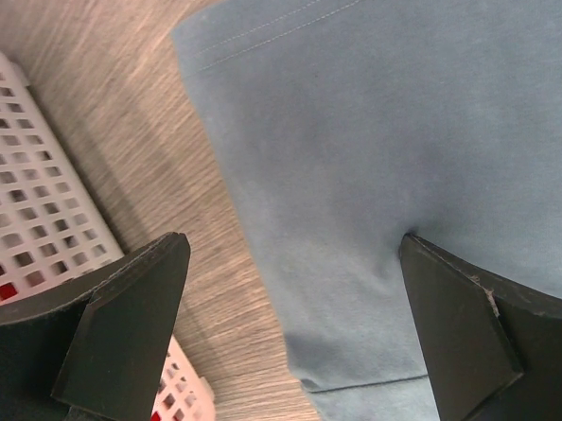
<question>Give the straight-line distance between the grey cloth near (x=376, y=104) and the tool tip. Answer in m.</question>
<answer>The grey cloth near (x=376, y=104) is 0.06 metres away.</answer>
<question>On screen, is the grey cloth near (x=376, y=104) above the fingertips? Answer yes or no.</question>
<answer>Yes.</answer>
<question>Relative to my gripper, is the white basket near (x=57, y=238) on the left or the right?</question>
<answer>Left, judging by the image.</answer>
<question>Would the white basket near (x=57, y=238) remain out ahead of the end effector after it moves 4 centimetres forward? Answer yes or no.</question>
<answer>no</answer>
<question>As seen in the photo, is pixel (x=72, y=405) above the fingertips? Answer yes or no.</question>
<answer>No.</answer>
